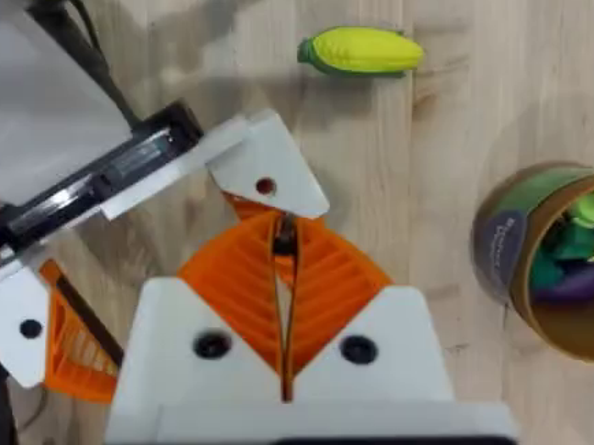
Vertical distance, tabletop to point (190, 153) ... 19.4cm.
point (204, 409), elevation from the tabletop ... 32.0cm.
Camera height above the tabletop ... 40.1cm.
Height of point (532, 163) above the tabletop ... 0.0cm.
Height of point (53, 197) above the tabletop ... 19.4cm.
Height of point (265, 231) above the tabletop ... 25.2cm.
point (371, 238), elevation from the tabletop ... 0.0cm.
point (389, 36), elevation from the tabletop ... 2.0cm.
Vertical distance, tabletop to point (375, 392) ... 31.9cm.
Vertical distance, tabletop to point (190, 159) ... 19.4cm.
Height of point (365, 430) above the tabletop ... 33.0cm.
